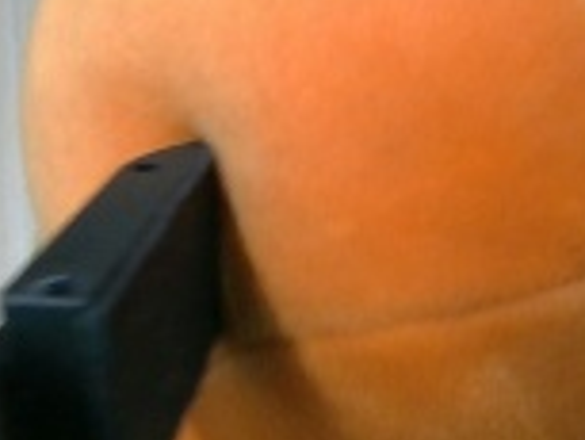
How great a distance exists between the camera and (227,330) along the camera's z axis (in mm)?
94

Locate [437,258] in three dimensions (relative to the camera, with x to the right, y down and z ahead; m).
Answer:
(0.014, 0.004, 0.080)

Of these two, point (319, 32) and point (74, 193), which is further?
point (74, 193)

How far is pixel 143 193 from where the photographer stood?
83mm

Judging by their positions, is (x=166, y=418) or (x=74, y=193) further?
(x=74, y=193)

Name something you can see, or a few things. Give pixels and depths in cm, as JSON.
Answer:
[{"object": "plush toy", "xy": [441, 21], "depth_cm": 7.5}]

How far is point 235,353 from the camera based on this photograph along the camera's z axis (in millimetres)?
94

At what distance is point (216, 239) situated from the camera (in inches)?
3.57

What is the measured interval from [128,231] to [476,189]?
0.105 feet

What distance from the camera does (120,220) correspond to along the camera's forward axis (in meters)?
0.079

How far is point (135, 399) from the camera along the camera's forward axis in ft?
0.241

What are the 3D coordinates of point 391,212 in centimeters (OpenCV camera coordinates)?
(1.0, -0.1, 8.0)

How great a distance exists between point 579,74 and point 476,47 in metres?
0.010

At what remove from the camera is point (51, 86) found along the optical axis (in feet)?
0.344

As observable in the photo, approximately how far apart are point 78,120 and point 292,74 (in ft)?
0.107

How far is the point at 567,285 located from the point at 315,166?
2.7cm

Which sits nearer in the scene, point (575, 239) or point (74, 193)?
point (575, 239)

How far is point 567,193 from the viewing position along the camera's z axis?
7.8cm
